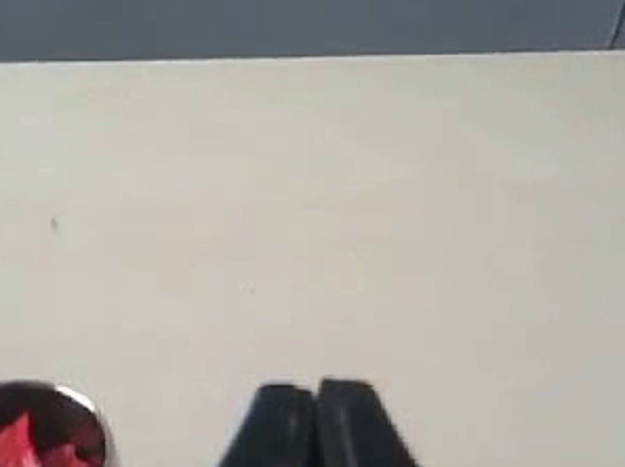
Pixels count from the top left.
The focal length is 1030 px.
Operator: I'd like the distance from the camera to pixel column 238, row 24. Answer in millimetres. No need to be exact.
Robot: 963
Operator: Please estimate how far pixel column 617, row 411 lies from pixel column 581, row 106. Answer in millimetres. No need to be exact.
Robot: 257
Operator: i need the depth for pixel column 386, row 251
Answer in millimetres. No need to be exact.
Robot: 520
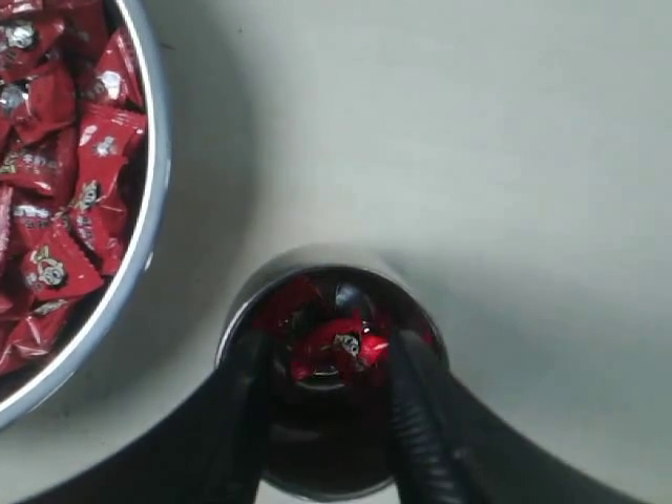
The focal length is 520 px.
Operator: I'd like the distance from the camera to pixel column 359, row 455. Answer in millimetres. No need to be exact.
Robot: 161
Operator: Please estimate how far pixel column 572, row 171 lies from pixel column 223, row 198. Answer in millimetres. No need to be exact.
Robot: 151
Operator: i need the depth for pixel column 572, row 171
Answer in millimetres. No need to be exact.
Robot: 227
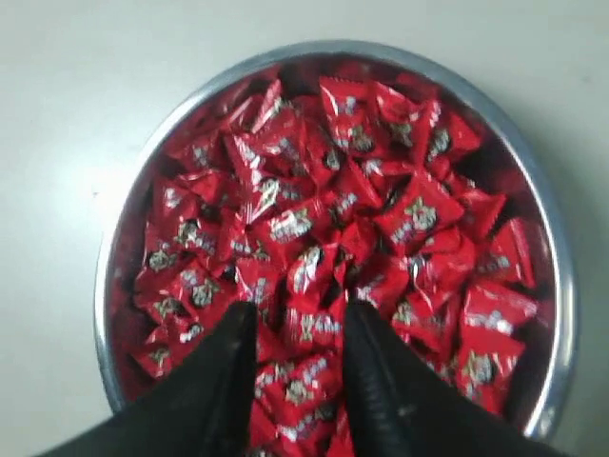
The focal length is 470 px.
Operator: I'd like the distance from the camera to pixel column 436, row 418. Answer in millimetres. No need to be exact.
Robot: 68
Operator: Please estimate how far pixel column 368, row 139 lies from pixel column 539, row 70. Answer in millimetres. No need to be exact.
Robot: 92
Operator: i need the depth for pixel column 589, row 39
Answer in millimetres. No need to be exact.
Robot: 229
